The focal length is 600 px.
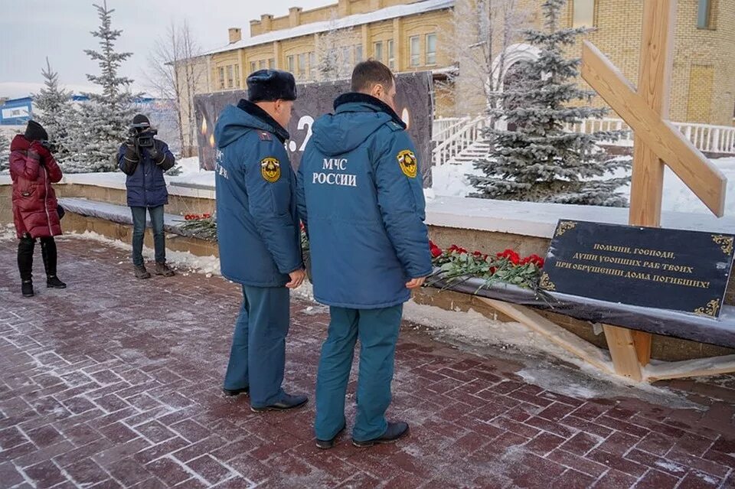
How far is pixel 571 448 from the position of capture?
3059 millimetres

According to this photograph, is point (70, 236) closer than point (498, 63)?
Yes

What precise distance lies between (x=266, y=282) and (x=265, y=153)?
715 mm

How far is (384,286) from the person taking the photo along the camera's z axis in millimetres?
2889

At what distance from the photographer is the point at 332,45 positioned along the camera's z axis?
29000 millimetres

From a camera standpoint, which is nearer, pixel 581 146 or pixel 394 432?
pixel 394 432

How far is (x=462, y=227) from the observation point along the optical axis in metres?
5.05

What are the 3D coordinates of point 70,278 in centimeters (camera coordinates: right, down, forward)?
(-357, 41, 721)

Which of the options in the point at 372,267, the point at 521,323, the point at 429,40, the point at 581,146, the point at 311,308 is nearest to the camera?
the point at 372,267

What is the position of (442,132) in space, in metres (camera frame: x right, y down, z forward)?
(2.19, -3.28, 17.55)

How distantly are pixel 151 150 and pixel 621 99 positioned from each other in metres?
5.06

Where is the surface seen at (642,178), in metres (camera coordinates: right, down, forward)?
(1.74, -0.42, 3.79)

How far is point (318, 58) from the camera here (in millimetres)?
30312

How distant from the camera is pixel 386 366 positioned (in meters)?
3.03

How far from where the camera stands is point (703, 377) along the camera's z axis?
3.94 m

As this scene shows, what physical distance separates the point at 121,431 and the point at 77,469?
1.28 ft

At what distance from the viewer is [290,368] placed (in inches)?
169

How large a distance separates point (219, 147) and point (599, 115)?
7730mm

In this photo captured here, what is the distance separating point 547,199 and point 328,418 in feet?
24.3

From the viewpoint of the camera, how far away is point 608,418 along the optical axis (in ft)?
11.1

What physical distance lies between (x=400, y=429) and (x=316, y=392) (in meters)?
0.49

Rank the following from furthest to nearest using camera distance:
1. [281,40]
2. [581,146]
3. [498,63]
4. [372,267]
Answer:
[281,40]
[498,63]
[581,146]
[372,267]

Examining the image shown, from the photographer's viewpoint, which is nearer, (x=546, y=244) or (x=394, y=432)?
(x=394, y=432)
